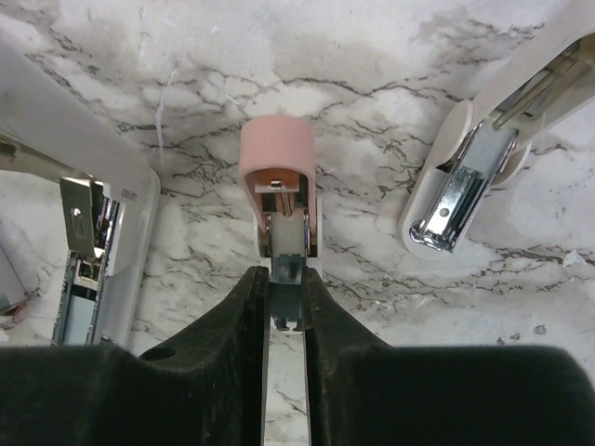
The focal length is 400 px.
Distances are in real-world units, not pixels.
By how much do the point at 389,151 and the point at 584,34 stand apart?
8.2 cm

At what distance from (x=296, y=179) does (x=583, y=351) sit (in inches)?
6.94

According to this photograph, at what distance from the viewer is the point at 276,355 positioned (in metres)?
0.199

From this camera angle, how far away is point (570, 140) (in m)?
0.170

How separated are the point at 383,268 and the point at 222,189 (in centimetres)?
8.2

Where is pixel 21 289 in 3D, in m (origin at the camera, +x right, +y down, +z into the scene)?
(-0.133, 0.032, 0.193)

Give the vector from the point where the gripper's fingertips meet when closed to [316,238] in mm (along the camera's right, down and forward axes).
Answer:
(12, -14, 11)

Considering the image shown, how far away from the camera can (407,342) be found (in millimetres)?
195

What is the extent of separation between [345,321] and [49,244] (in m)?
0.161

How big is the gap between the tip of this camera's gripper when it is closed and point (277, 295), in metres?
0.014

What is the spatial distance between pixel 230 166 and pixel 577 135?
15.0 cm

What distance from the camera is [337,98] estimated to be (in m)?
0.169

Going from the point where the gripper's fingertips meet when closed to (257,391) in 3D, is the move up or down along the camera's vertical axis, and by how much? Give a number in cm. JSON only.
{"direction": "down", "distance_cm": 2.3}

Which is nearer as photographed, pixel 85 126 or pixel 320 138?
pixel 85 126

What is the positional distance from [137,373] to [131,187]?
11.8 centimetres

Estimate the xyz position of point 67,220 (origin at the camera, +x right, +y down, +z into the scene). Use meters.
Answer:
(-0.083, -0.001, 0.144)

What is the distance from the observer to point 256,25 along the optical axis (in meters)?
0.164

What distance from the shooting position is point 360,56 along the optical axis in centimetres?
16.5

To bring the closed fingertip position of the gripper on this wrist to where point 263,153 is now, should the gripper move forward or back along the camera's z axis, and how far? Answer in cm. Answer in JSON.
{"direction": "back", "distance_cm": 4.2}

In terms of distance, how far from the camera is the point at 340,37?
0.164 metres

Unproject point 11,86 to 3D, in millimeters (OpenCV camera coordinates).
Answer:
(-54, -26, 75)

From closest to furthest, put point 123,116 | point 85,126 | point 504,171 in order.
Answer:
point 85,126 < point 504,171 < point 123,116

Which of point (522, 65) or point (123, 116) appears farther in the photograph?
point (123, 116)

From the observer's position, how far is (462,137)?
0.477ft

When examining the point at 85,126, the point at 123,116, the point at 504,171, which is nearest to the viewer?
the point at 85,126

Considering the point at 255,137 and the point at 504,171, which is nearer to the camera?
the point at 255,137

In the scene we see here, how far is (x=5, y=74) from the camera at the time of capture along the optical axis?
74 mm
